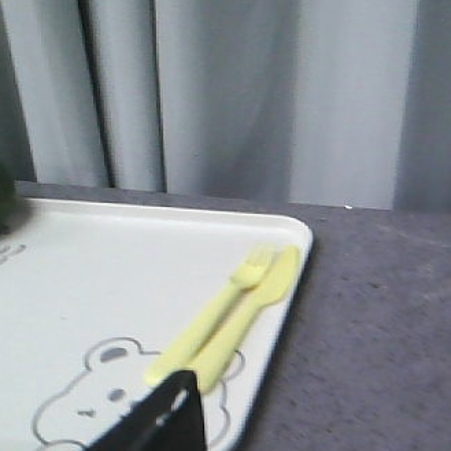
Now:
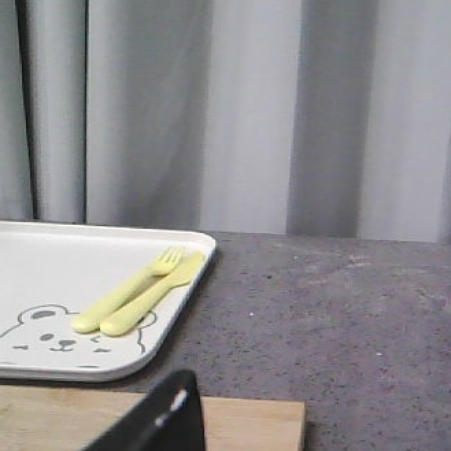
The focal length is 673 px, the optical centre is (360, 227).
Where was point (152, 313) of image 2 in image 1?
[239, 353]
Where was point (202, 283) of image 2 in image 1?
[297, 298]
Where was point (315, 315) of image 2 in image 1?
[433, 356]
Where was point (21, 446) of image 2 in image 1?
out of view
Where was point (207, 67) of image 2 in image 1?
[295, 4]
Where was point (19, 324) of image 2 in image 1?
[86, 371]
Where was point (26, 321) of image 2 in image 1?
[94, 366]
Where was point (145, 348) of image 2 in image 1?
[231, 418]
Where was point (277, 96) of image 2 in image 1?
[382, 44]
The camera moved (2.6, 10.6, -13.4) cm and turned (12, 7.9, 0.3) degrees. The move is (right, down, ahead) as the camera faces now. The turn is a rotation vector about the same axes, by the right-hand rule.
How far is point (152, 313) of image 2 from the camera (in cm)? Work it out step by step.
In image 1: (239, 353)
Lens distortion: small
With the camera's turn undone = (239, 353) rotated by (-12, -7.9, -0.3) degrees = (129, 516)
Disparity in y = 516 - 313 = 203 px
Pixels from centre = 516 - 227 = 289 px
Depth = (focal length · move down - pixels from centre · move ahead) / disparity = (673 · 10.6 - 289 · (-13.4)) / 203 = (7133.8 - (-3872.6)) / 203 = 11006.4 / 203 = 54.2 cm
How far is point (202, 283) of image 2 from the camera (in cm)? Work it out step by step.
In image 1: (297, 298)
Lens distortion: small
With the camera's turn undone = (297, 298) rotated by (-12, -7.9, -0.3) degrees = (197, 450)
Disparity in y = 450 - 283 = 167 px
Pixels from centre = 450 - 227 = 223 px
Depth = (focal length · move down - pixels from centre · move ahead) / disparity = (673 · 10.6 - 223 · (-13.4)) / 167 = (7133.8 - (-2988.2)) / 167 = 10122 / 167 = 60.6 cm
